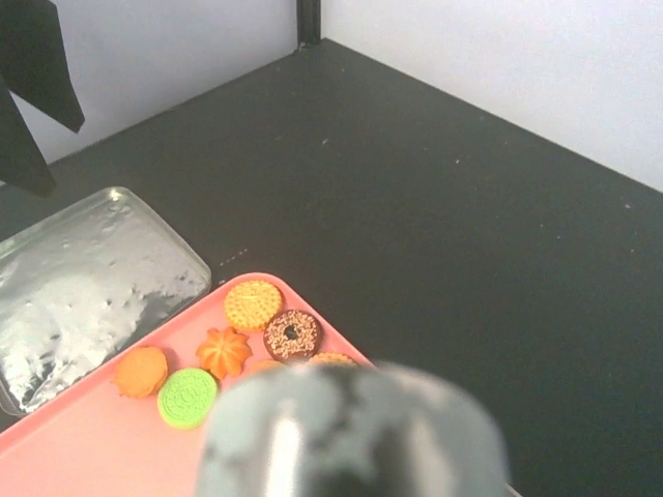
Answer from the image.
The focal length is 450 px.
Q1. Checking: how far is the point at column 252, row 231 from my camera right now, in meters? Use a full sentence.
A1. Measured from the camera, the point at column 252, row 231 is 0.439 meters away.

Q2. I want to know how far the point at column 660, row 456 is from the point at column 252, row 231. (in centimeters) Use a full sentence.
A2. The point at column 252, row 231 lies at a distance from the point at column 660, row 456 of about 36.1 centimeters.

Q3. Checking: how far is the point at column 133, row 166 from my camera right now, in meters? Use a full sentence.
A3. The point at column 133, row 166 has a depth from the camera of 0.503 meters.

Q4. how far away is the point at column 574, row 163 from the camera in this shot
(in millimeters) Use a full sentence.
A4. The point at column 574, row 163 sits 517 millimeters from the camera.

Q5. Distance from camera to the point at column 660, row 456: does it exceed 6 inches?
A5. yes

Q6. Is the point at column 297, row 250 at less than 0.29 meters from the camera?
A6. no

